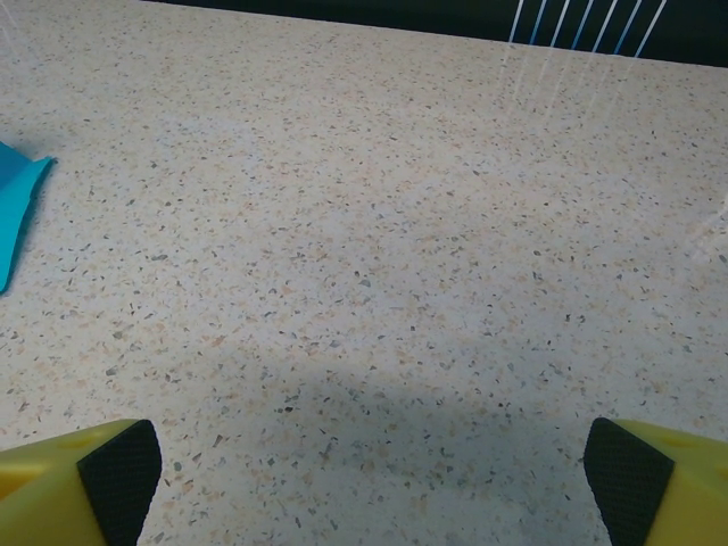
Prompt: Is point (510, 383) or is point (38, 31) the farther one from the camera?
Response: point (38, 31)

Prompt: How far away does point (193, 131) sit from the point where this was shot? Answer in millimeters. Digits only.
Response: 281

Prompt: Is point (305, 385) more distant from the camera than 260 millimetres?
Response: no

